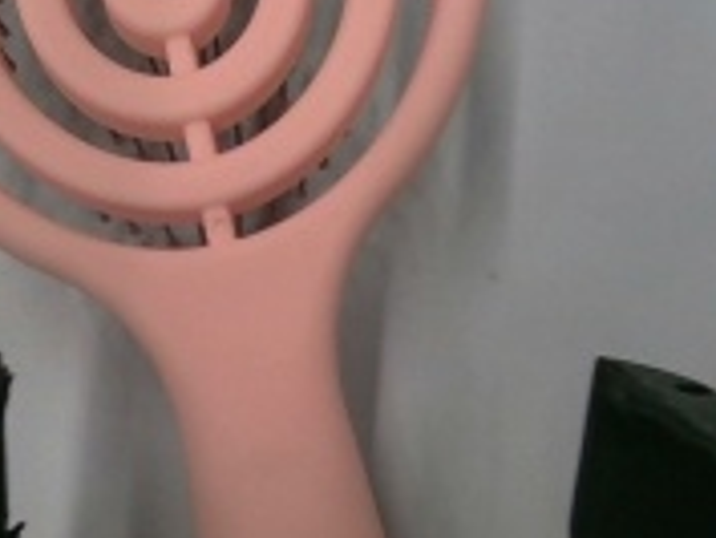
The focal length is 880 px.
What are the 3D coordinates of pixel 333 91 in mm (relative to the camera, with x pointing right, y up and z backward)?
(-3, 20, -100)

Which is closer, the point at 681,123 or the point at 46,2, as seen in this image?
the point at 46,2

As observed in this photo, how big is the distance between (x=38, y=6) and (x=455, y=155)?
0.208ft

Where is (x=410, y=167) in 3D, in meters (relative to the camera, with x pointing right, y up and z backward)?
(0.005, 0.011, -0.103)

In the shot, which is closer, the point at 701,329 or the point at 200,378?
the point at 200,378

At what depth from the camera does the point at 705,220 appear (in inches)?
5.46

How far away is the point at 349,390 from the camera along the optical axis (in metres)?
0.12

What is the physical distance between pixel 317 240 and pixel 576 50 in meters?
0.06

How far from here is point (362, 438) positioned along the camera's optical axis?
12.4 cm

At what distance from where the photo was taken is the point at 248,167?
0.10 meters

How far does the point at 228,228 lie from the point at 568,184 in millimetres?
58

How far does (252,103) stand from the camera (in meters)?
0.10

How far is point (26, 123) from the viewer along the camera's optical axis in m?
0.10

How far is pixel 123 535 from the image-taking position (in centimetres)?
11.6

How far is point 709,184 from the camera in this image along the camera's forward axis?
5.51 inches

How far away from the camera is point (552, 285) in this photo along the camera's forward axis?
0.436 feet

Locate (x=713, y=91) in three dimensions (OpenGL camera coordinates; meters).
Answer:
(0.051, 0.026, -0.143)

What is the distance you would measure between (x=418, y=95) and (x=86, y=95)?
3.7 centimetres

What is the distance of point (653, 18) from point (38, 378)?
10.5 centimetres

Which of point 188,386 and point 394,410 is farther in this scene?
point 394,410

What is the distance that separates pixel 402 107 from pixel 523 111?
0.132 ft
